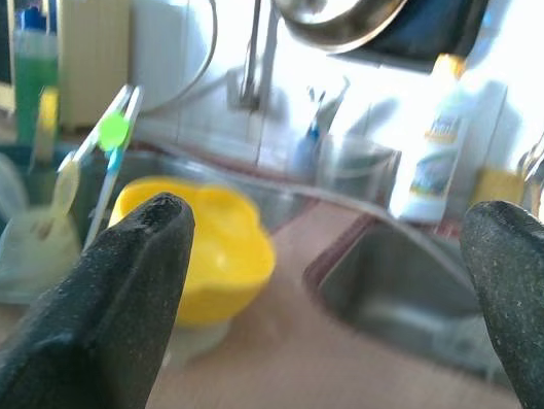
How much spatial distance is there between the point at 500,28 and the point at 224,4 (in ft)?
1.492

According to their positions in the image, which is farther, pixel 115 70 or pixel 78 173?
pixel 115 70

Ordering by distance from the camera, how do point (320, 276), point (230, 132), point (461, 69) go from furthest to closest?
point (230, 132) > point (461, 69) > point (320, 276)

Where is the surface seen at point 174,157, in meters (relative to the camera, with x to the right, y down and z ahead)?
(-0.176, -0.086, 0.750)

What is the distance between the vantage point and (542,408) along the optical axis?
6.9 cm

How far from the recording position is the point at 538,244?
71 mm

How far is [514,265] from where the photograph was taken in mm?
75

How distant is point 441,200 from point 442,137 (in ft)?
0.297

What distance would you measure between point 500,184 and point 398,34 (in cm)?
25.8

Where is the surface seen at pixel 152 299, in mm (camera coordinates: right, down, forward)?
(-21, 17, 75)

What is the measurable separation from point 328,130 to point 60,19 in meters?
0.470

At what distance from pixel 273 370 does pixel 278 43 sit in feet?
1.919

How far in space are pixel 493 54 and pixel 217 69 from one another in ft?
1.523

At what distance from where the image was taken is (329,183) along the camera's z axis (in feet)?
1.962

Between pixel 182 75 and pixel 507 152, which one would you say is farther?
pixel 182 75

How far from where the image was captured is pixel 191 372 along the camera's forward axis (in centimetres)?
25.0

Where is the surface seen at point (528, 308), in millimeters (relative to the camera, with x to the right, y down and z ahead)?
(46, 19, 72)

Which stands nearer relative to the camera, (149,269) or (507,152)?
(149,269)

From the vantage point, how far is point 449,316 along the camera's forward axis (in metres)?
0.579

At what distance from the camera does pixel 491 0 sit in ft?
1.808

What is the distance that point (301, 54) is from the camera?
0.690 m

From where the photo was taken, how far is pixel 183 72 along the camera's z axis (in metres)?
0.800

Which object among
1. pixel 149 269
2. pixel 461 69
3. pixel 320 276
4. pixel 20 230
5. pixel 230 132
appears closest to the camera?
pixel 149 269
